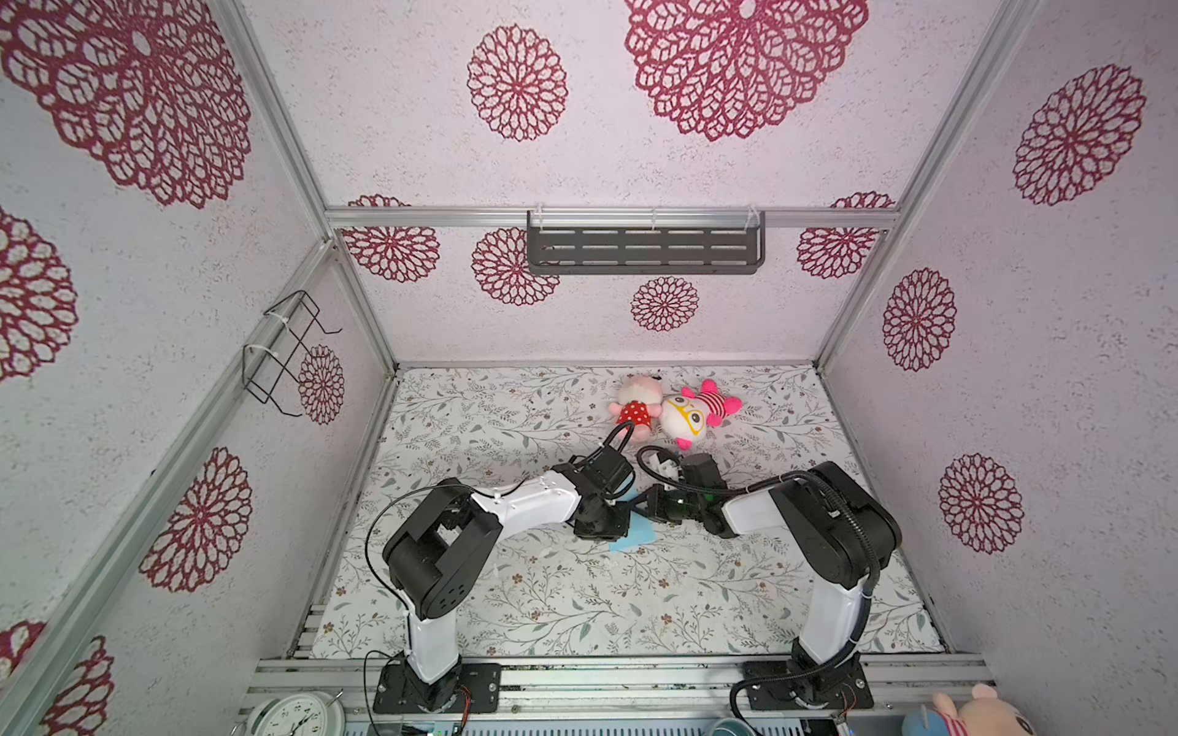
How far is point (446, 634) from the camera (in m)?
0.600
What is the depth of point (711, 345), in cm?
125.4
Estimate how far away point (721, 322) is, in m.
1.193
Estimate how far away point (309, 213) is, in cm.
91.5
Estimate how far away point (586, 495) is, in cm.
66.8
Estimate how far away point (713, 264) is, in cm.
95.8
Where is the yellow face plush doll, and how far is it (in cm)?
(686, 416), 102.3 cm
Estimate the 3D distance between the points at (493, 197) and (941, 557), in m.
1.131
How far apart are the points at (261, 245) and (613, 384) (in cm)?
78.6
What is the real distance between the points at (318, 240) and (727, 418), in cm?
98.9
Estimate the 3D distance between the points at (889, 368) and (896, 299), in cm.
15.2
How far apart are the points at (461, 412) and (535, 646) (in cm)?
57.4
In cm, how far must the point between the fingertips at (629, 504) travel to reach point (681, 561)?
15.6
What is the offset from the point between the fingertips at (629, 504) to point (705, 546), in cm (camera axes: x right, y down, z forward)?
14.8, 7.4, -5.4
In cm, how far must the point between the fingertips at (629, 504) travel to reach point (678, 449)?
17.4
